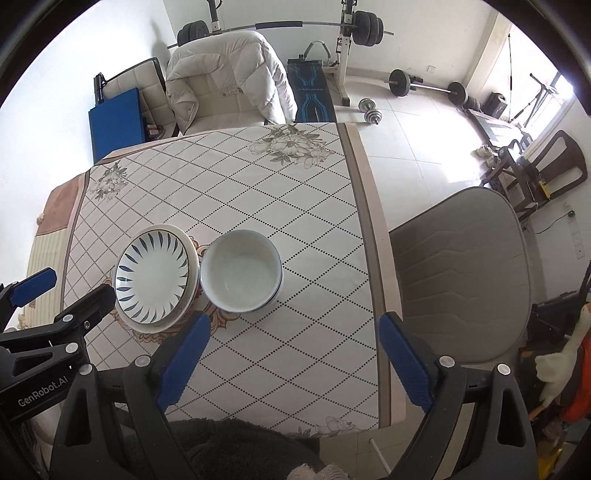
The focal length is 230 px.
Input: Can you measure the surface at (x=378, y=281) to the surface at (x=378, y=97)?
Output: 198.2 cm
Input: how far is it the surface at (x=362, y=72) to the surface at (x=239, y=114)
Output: 163.5 cm
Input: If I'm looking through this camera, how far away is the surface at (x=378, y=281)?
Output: 38.3 cm
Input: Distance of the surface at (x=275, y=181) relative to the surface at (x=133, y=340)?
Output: 44.9 cm
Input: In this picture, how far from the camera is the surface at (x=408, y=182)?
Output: 129.0 cm
